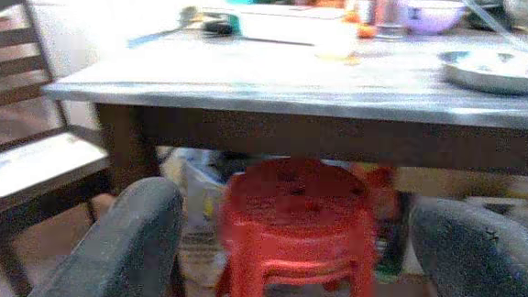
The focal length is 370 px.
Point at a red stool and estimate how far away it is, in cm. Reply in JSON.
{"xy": [296, 237], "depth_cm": 64.6}
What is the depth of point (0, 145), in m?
1.021
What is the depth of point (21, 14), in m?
1.026
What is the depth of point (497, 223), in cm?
7.8
